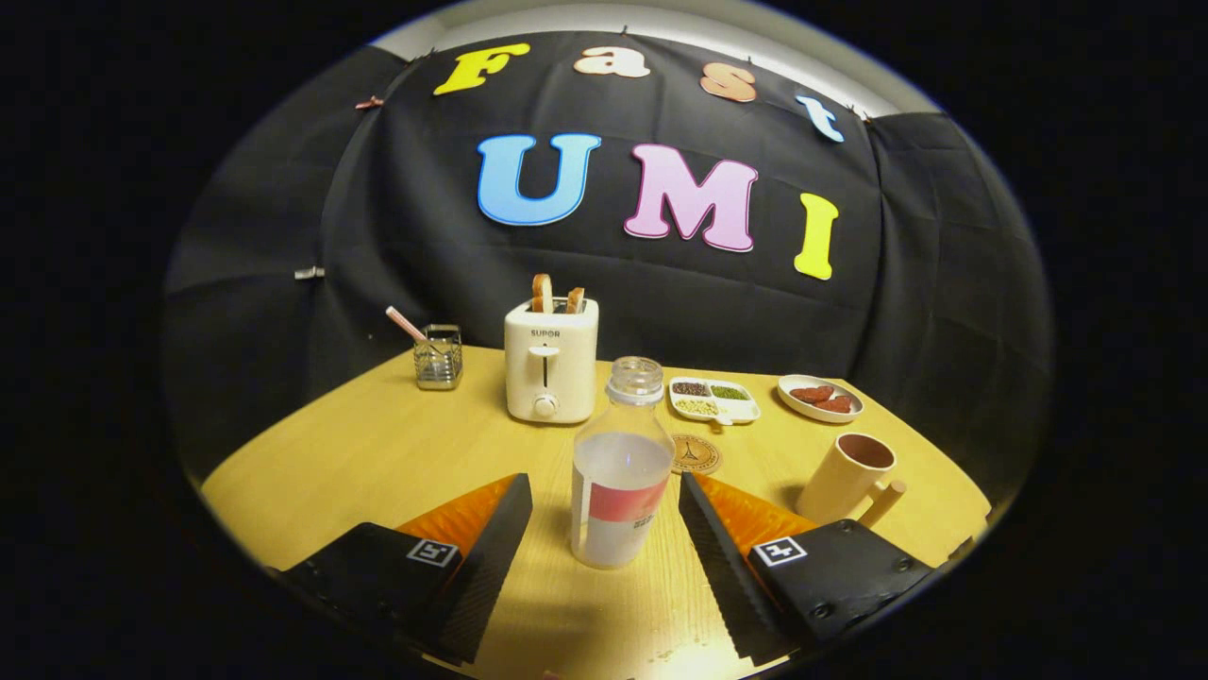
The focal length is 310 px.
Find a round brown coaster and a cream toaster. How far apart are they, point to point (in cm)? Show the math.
Round brown coaster: at (698, 456), depth ≈ 35.5 cm
Cream toaster: at (547, 338), depth ≈ 36.1 cm
Gap across the image ≈ 24.9 cm
Depth gap = 36.1 - 35.5 = 0.6 cm
Total distance = √(gap across the image² + depth gap²) = √(24.9² + 0.6²) = 24.9 cm
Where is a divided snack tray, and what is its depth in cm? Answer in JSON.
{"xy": [736, 409], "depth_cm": 48.7}
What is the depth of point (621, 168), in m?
0.65
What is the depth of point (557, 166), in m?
0.63
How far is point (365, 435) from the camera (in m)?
0.29
